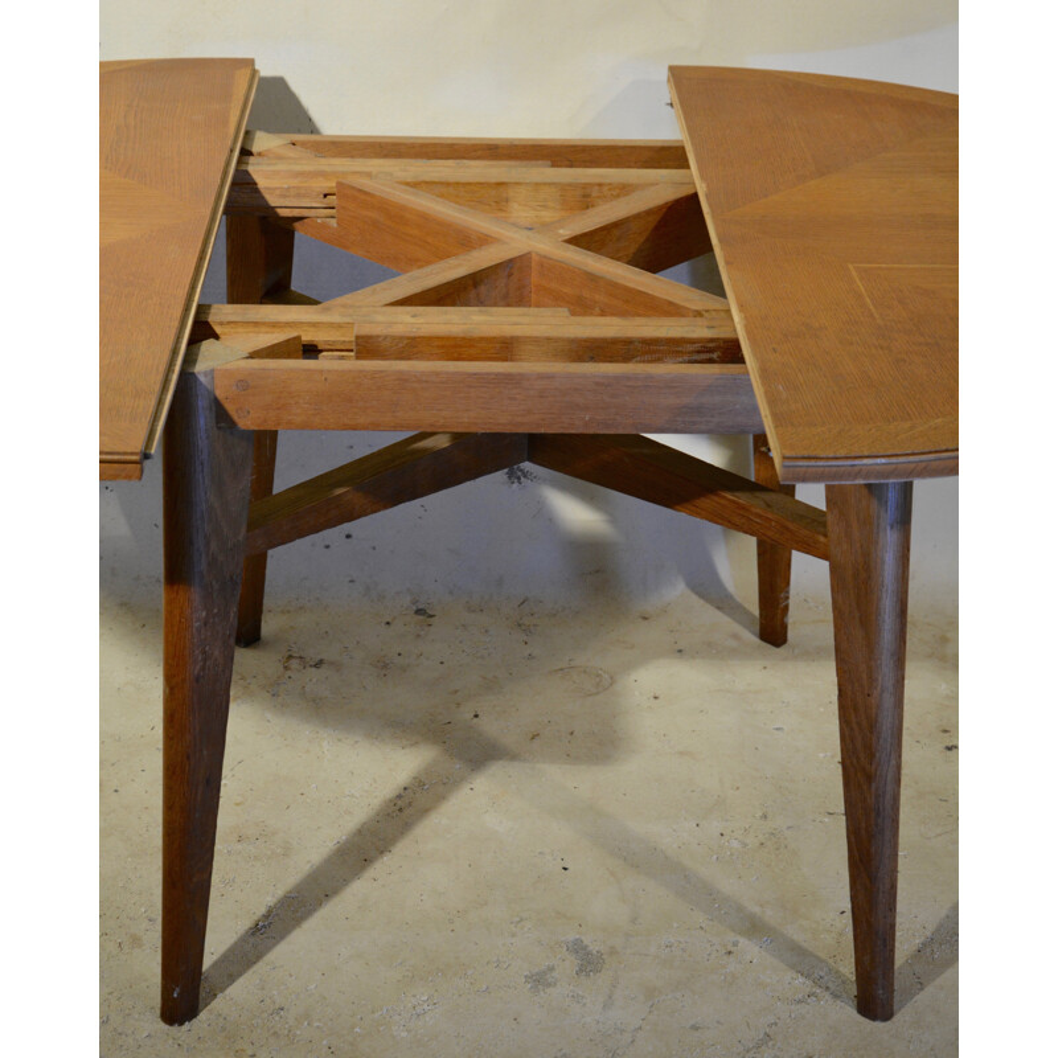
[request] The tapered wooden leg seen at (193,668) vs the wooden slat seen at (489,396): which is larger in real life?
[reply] The tapered wooden leg.
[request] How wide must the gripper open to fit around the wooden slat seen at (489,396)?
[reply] 0.06 m.
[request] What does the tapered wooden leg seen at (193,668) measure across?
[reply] 0.07 m.
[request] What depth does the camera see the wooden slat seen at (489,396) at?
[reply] 2.03 m.
